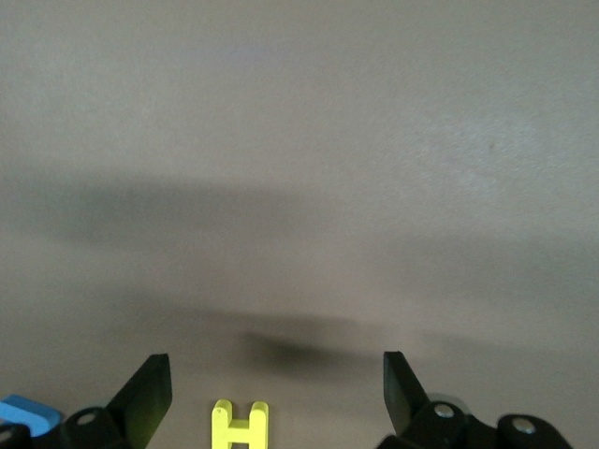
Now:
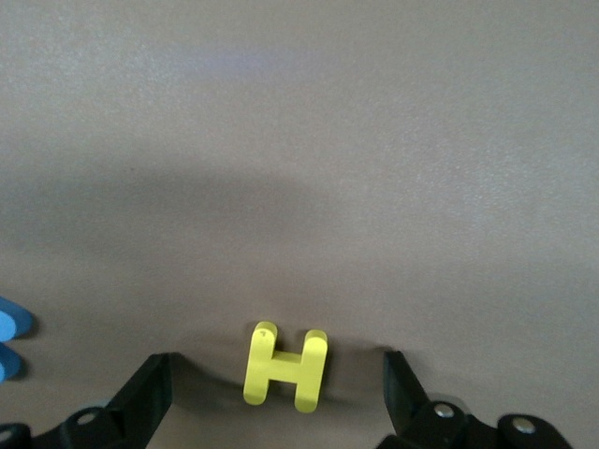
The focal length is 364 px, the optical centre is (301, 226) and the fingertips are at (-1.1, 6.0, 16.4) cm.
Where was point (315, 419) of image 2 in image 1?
out of view
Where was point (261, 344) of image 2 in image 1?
[219, 419]
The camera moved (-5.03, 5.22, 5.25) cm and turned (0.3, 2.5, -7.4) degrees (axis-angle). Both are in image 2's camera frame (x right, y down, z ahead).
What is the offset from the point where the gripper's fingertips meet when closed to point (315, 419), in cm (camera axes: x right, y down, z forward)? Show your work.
Same point in image 1: out of view, so can't triangulate
Depth: about 14.9 cm
Right of the camera = (x - centre x) * depth / focal length = (315 - 301) * 14.9 / 364 = 0.6 cm
Down from the camera = (y - centre y) * depth / focal length = (419 - 226) * 14.9 / 364 = 7.9 cm
Offset = (right, down, depth) - fingertips = (0.6, 7.9, 14.9) - (-1.1, 6.0, 16.4) = (1.7, 1.9, -1.5) cm
Between the fingers? no
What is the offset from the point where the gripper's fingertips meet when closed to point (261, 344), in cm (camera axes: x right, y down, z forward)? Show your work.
Same point in image 1: (219, 419)
Lens distortion: small
Corrected for the turn = (219, 419) rotated by (-0.3, -2.5, 7.4) degrees = (177, 410)
Parallax in x = 177 - 261 = -84 px
Pixels from centre = 177 - 301 = -124 px
Depth = (focal length * move right - pixels from centre * move ahead) / parallax = (364 * (-5.03) - (-124) * 5.25) / (-84) = (-1830.92 - (-651)) / (-84) = -1179.92 / (-84) = 14.0 cm
Right of the camera = (x - centre x) * depth / focal length = (261 - 301) * 14.0 / 364 = -1.5 cm
Down from the camera = (y - centre y) * depth / focal length = (344 - 226) * 14.0 / 364 = 4.5 cm
Offset = (right, down, depth) - fingertips = (-1.5, 4.5, 14.0) - (-1.1, 6.0, 16.4) = (-0.4, -1.5, -2.4) cm
Between the fingers? maybe
